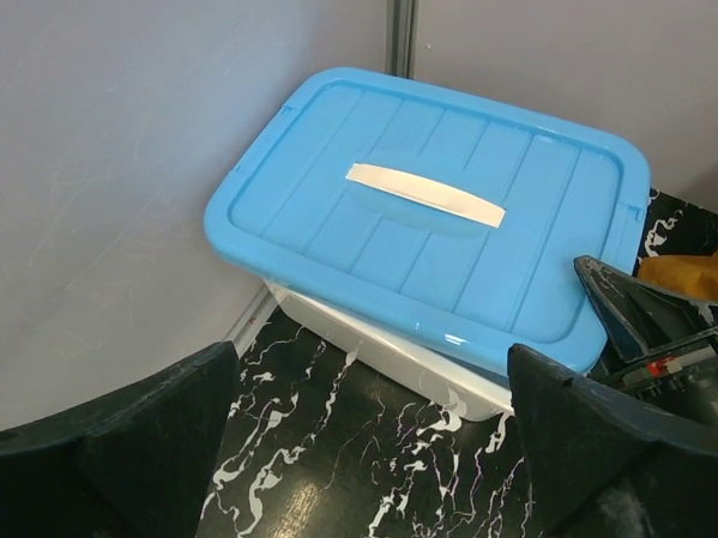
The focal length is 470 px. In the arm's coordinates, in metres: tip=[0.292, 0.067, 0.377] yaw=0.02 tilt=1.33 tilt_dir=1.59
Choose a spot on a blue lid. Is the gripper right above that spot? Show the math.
Blue lid: at (468, 288)
Going straight down, the gripper lands at: (370, 471)
Error right in the image: about 0.069 m
Error up in the image: about 0.108 m
Image right, in the arm's axes = (cos(yaw), sin(yaw)) = (cos(0.02), sin(0.02)) = (1.000, 0.020)
Image up, in the arm's axes = (-sin(yaw), cos(yaw)) = (-0.020, 1.000)
Move = error right * image right + error up * image up = 0.069 * (1.000, 0.020) + 0.108 * (-0.020, 1.000) = (0.067, 0.109) m
New position = tip + move = (0.292, 0.067) + (0.067, 0.109) = (0.359, 0.176) m
Distance to move = sqrt(0.067^2 + 0.109^2) = 0.128 m
Lined up (within 0.02 m)? 0.128 >= 0.02, so no
